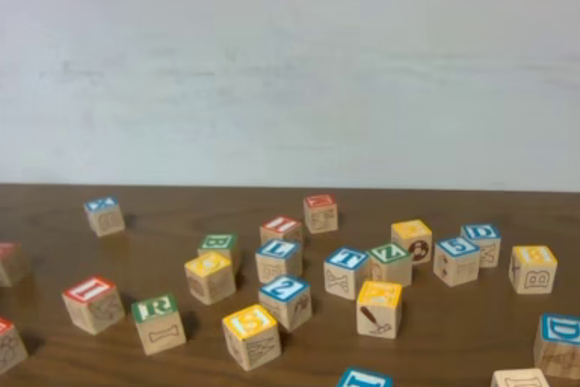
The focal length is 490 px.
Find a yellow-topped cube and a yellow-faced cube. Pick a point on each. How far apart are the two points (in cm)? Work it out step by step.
Yellow-topped cube: pixel (381, 294), depth ≈ 37.1 cm
Yellow-faced cube: pixel (249, 327), depth ≈ 34.3 cm
Offset across the image ≈ 9.6 cm
Depth offset = 37.1 - 34.3 = 2.8 cm
Total distance = sqrt(offset across the image^2 + depth offset^2) = sqrt(9.6^2 + 2.8^2) = 10.0 cm
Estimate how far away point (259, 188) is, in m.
0.63
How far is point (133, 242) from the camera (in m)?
0.52
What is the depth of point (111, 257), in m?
0.49
